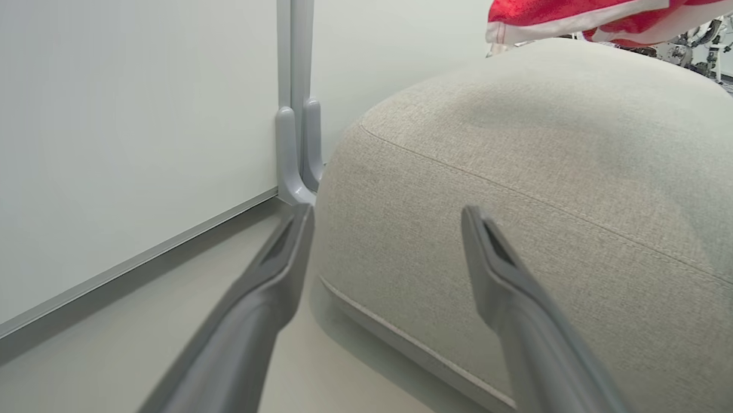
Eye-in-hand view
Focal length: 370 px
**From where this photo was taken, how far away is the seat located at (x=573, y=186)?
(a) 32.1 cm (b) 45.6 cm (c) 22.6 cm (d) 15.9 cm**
a

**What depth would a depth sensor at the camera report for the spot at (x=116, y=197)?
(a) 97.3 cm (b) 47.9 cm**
b

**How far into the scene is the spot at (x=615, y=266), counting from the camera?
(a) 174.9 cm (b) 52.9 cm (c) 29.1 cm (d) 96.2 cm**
c

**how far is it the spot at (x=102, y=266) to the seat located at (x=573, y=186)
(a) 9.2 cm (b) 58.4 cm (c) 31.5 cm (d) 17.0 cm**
b

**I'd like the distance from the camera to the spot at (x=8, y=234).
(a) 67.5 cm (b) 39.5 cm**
b

